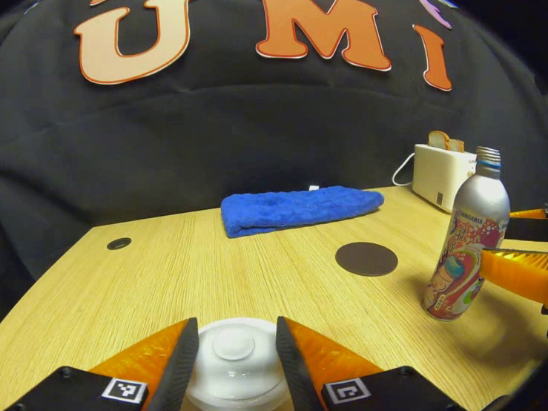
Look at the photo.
Say the depth of the spot at column 115, row 123. (Unit: cm) Use a full sentence.

The scene depth at the spot at column 115, row 123 is 41.7 cm.

how far away is the spot at column 337, row 223 from the camera in this shot
(Unit: cm) Use a full sentence.

The z-distance from the camera to the spot at column 337, row 223 is 45.5 cm.

In terms of distance to the camera, which is greater: the spot at column 272, row 389 or the spot at column 82, row 246? Use a full sentence.

Of the spot at column 272, row 389 and the spot at column 82, row 246, the camera is farther from the spot at column 82, row 246.

Estimate the camera's range to the spot at column 69, row 139. (Unit: cm) Use a full sentence.

The distance from the camera to the spot at column 69, row 139 is 38.5 cm.

How far away from the viewer does the spot at column 116, row 78 sit (cm)? Use a full sentence.

The depth of the spot at column 116, row 78 is 37.3 cm.

Tell me how far it is between the spot at column 337, row 223 and the spot at column 115, row 123. (Unit: cm) Use a full sentence.

As the crow flies, the spot at column 337, row 223 to the spot at column 115, row 123 is 53.6 cm.

What's the distance from my viewpoint to the spot at column 133, row 251 (cm)? Use a full sentence.

The spot at column 133, row 251 appears at a camera distance of 38.7 cm.

